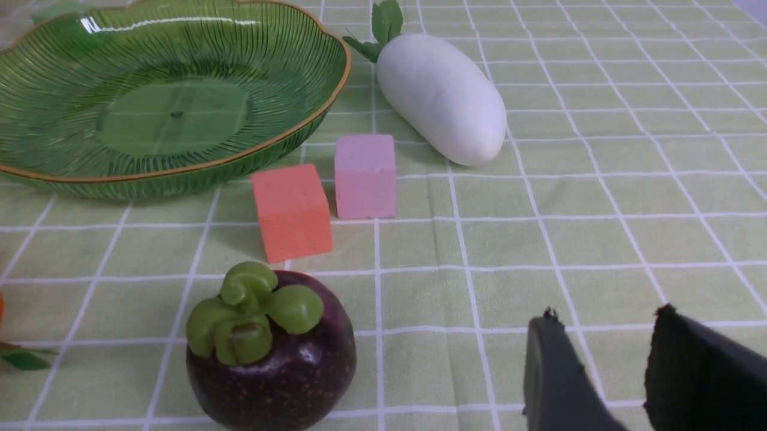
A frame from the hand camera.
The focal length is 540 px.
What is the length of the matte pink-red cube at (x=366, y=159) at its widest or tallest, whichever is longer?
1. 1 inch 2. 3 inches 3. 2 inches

3

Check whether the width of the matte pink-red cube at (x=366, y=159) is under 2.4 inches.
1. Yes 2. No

1

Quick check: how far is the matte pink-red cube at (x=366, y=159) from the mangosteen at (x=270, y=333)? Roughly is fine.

5 inches.

